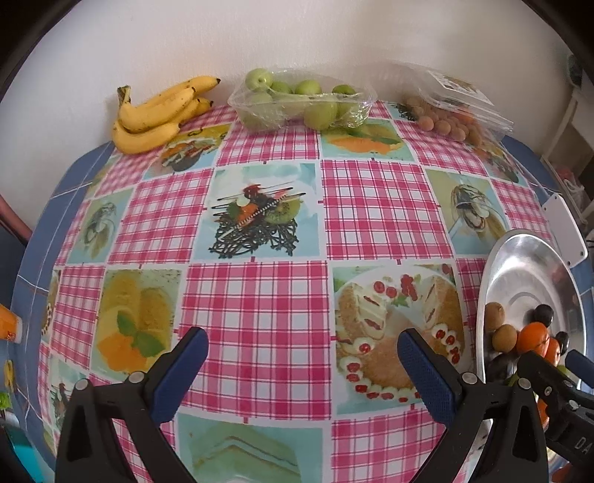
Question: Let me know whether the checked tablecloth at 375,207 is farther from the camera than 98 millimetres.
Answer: Yes

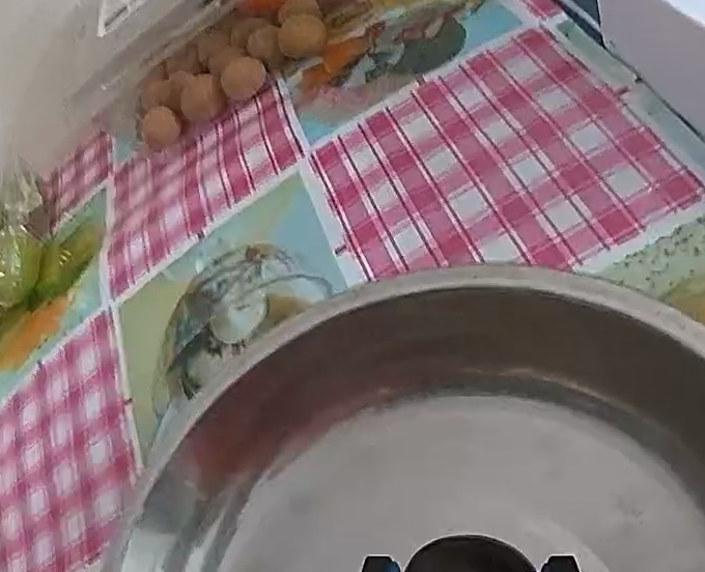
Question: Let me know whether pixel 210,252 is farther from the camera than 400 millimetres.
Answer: No

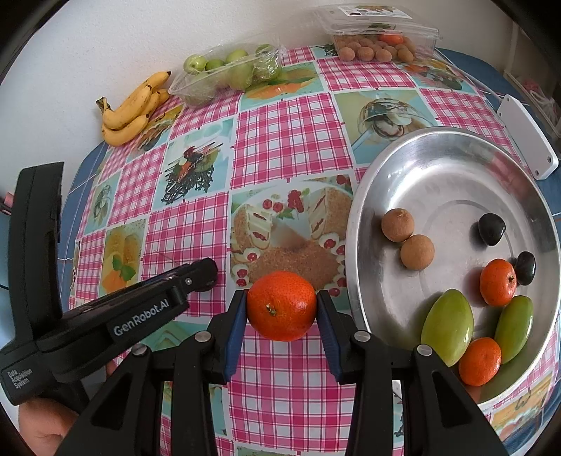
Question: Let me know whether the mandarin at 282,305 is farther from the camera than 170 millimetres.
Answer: No

